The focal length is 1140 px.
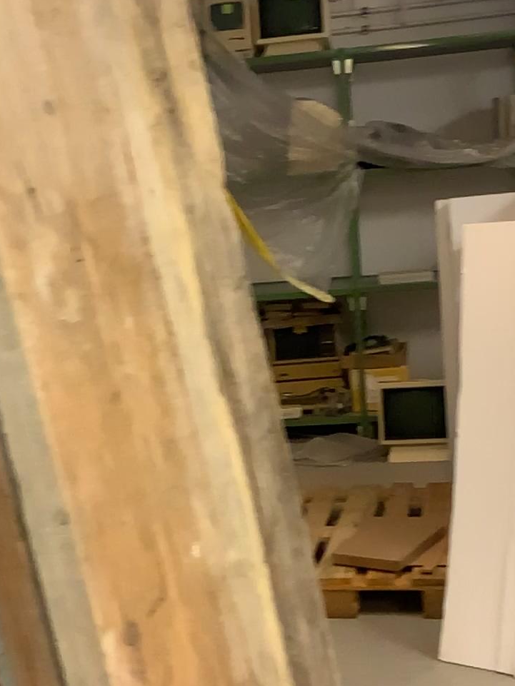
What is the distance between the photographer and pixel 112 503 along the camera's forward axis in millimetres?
1058

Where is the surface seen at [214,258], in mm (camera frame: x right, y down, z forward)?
(-51, -101, 1350)

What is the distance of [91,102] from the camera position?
113 centimetres

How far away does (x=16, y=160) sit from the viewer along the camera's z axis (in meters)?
1.00

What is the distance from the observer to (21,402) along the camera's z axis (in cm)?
99

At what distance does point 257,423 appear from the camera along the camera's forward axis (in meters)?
1.43

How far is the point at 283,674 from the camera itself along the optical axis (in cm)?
131

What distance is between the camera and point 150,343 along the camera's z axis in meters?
1.15

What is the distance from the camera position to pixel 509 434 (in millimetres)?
3557

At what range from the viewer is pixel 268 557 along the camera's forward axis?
4.39 ft
